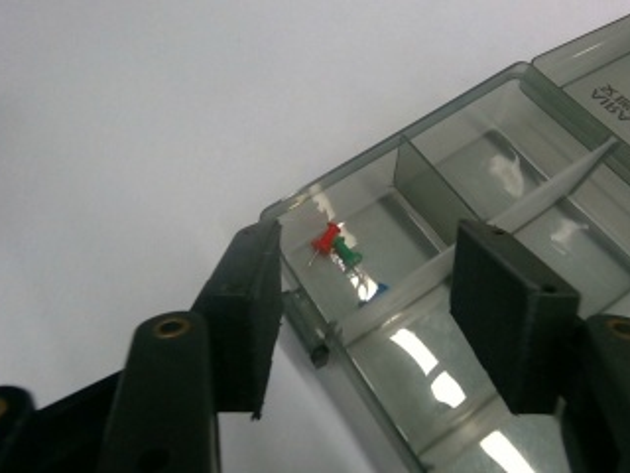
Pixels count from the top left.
Locate the box with one point.
=> (540, 168)
How far apart, point to point, are the surface at (32, 119) and the surface at (607, 117)? (in cm) Number only.
=> 29.2
in the picture how much farther away the surface at (73, 69) is than the surface at (6, 347)
(in cm) Number only.
=> 6.4
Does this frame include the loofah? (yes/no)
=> no
Say how far the surface at (245, 156) is from the green pushpin at (349, 257). (in cm) Number only.
=> 7.4
Work out how far the red pushpin is from the camera's viewpoint. (in cm) Number only.
=> 18.6
